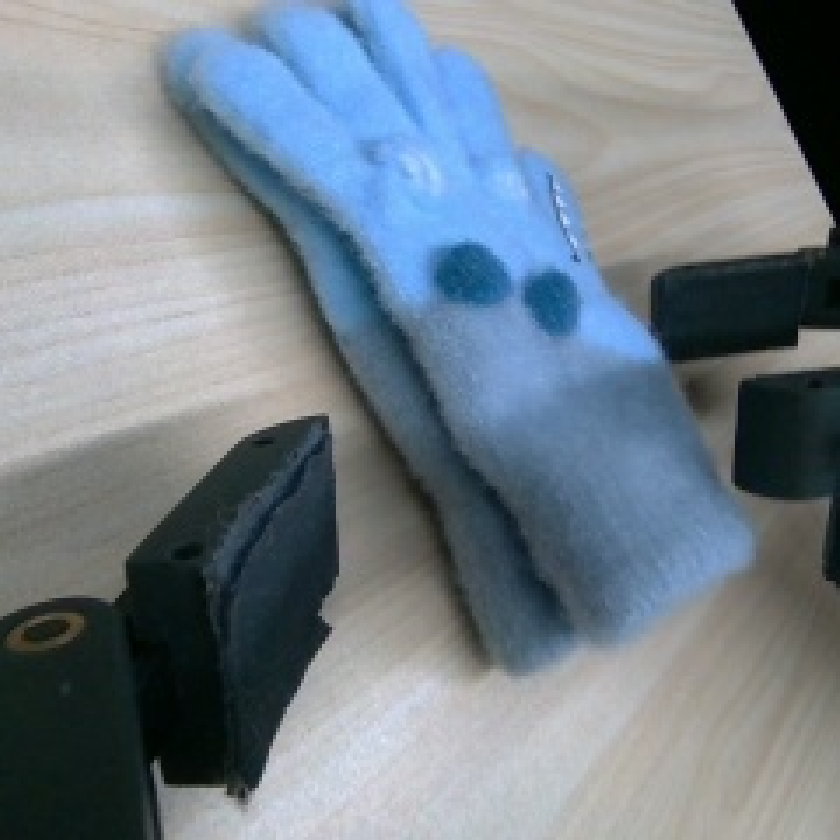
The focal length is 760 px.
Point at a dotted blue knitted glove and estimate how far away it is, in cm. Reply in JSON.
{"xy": [565, 418], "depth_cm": 12.9}
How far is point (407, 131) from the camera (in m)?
0.137
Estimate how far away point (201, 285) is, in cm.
11.7
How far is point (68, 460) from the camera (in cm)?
9.6
